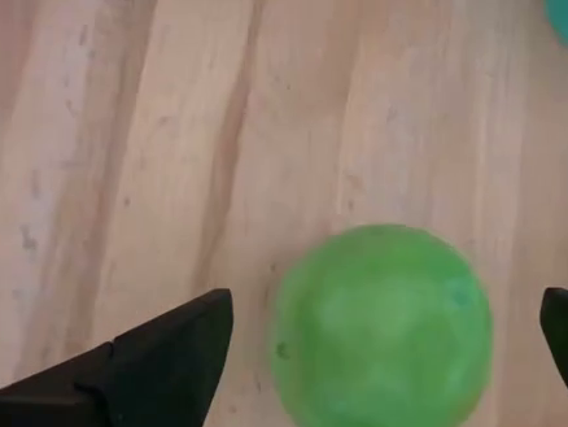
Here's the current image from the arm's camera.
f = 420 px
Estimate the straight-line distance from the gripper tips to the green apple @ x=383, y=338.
1.3 centimeters
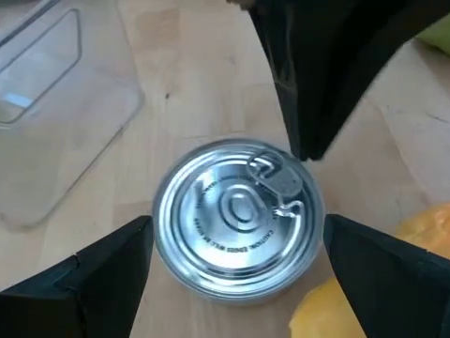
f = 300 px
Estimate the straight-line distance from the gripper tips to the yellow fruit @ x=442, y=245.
7.9 centimeters
